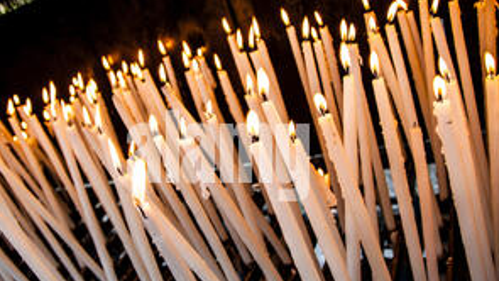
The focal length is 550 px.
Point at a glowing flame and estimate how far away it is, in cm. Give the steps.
Pixel: (139, 181)
Opposite edges: (137, 203), (139, 158)
Apparent size = √((139 − 137)² + (203 − 158)²) = 45 px
Actual size ≈ 3.5 cm
Distance = focal length × actual size ÷ apparent size = 550 × 3.5 ÷ 45 = 42.8 cm
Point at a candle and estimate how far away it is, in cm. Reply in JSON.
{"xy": [471, 239], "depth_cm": 43.6}
